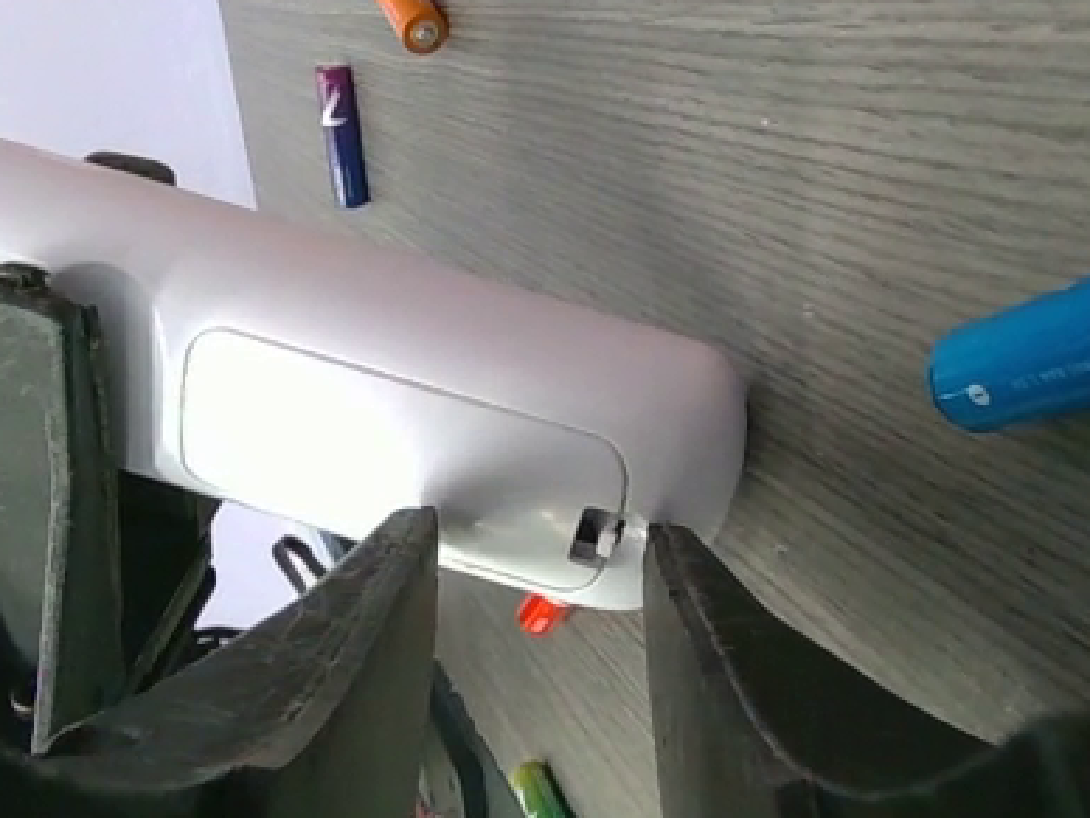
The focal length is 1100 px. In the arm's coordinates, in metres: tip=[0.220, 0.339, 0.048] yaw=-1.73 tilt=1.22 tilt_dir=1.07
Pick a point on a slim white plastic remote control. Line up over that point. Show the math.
Slim white plastic remote control: pixel (324, 380)
Spot straight below the gripper: (537, 539)
Error right in the image ≈ -0.015 m
Error up in the image ≈ 0.022 m
Image right, in the arm's axes = (cos(yaw), sin(yaw)) = (cos(-1.73), sin(-1.73)) = (-0.159, -0.987)
Image up, in the arm's axes = (-sin(yaw), cos(yaw)) = (0.987, -0.159)
Move = error right · image right + error up · image up = -0.015 · (-0.159, -0.987) + 0.022 · (0.987, -0.159) = (0.024, 0.011) m
Target = tip + move = (0.220, 0.339) + (0.024, 0.011) = (0.244, 0.350) m
Length of the move = √(0.024² + 0.011²) = 0.026 m
Lined up before the move (within 0.02 m)? 0.026 ≥ 0.02, so no
